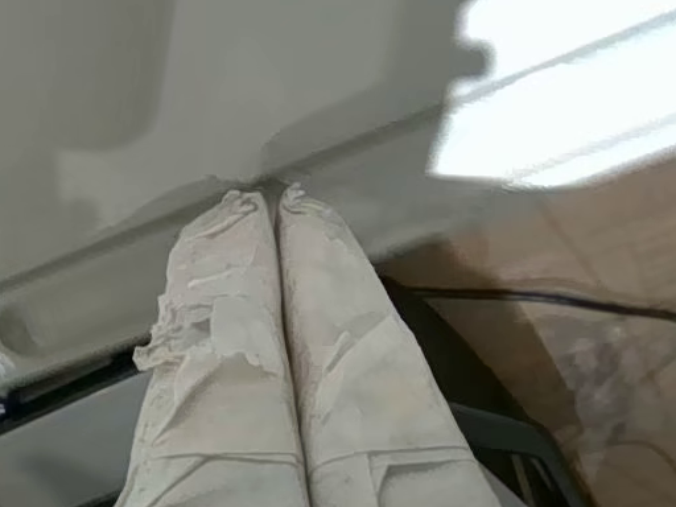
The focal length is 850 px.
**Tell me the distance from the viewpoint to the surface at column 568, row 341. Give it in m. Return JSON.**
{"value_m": 0.894}

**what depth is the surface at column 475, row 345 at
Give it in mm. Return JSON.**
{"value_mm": 897}

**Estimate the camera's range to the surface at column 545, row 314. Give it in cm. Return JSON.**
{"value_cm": 87.7}

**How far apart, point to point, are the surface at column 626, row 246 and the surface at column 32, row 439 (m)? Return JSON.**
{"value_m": 0.561}

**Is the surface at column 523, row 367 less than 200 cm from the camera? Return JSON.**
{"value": true}

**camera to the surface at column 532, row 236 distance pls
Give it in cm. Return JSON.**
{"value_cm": 83.5}

